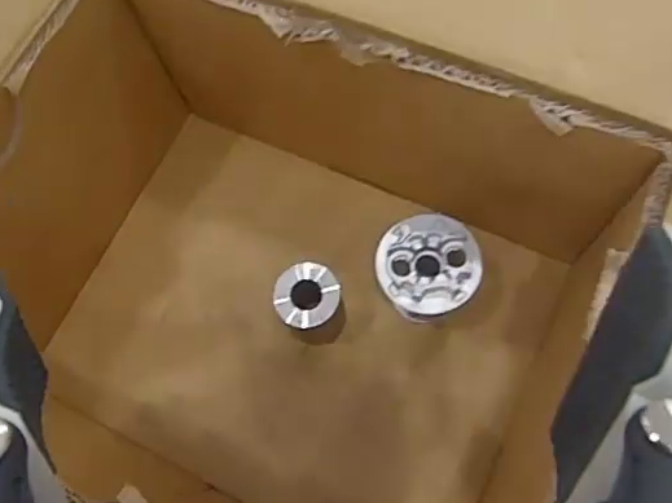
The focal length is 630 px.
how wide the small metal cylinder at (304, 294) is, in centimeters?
around 3.8 cm

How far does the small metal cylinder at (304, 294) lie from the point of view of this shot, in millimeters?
around 361 mm

